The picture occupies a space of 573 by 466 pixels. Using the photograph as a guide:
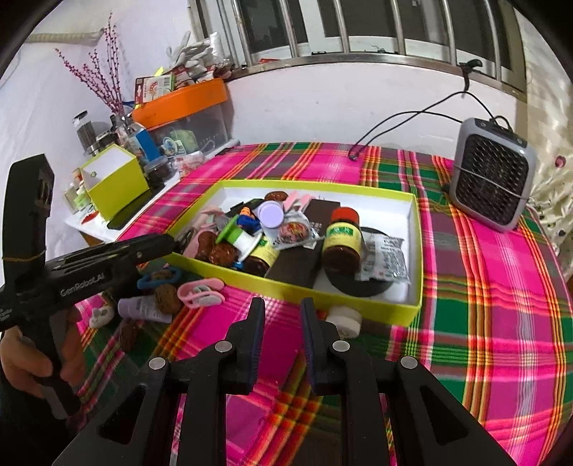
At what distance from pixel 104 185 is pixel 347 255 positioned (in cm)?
51.4

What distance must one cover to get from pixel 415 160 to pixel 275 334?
1.325 ft

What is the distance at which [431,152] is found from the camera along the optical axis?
0.458m

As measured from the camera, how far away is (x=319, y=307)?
0.173 metres

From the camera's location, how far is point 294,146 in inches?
18.95

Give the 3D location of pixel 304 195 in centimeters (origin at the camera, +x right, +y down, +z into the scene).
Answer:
(2.2, -5.7, 24.2)

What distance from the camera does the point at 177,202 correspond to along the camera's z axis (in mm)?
382

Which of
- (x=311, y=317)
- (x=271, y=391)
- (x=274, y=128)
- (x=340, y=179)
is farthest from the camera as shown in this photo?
(x=274, y=128)

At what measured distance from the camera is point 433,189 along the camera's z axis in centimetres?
28.0

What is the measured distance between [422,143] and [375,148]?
18.5cm

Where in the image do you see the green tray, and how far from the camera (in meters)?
[412, 308], 0.134 meters

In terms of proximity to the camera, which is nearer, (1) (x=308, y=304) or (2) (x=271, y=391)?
(1) (x=308, y=304)

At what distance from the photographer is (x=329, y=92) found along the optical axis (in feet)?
1.534

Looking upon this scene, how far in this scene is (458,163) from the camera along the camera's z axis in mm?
204

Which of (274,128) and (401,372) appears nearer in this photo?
(401,372)

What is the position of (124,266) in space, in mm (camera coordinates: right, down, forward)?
(-110, 13, 121)

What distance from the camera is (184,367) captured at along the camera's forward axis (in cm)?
6.9

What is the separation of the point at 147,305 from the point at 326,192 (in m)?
0.249
